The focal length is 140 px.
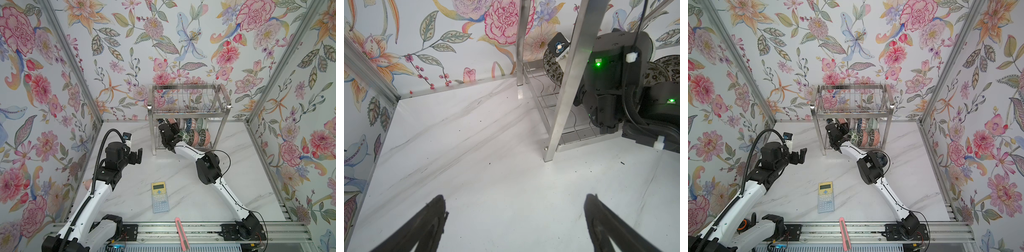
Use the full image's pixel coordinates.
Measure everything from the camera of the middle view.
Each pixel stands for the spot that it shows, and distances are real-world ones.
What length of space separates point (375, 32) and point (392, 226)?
0.447 meters

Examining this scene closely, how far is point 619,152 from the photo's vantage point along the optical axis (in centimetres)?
33.6

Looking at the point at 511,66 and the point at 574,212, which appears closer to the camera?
the point at 574,212

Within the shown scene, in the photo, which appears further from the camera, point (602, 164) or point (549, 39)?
point (549, 39)

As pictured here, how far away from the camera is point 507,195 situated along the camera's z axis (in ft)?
1.001

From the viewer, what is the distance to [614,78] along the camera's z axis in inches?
7.09

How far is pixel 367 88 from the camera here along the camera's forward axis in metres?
0.443

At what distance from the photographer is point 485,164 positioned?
0.345 metres

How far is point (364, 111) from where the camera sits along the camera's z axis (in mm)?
421

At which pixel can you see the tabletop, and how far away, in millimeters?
[512,174], 328 millimeters

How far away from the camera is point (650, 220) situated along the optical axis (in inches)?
10.38

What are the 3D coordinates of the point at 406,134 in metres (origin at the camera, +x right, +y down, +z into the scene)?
(-0.300, 0.021, 0.409)

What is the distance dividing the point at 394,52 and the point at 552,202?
572 mm

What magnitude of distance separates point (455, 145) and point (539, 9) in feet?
1.460

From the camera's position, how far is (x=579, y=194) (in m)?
0.295

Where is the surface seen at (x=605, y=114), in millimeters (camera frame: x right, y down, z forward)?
(143, -17, 213)

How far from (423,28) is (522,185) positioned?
1.544 feet
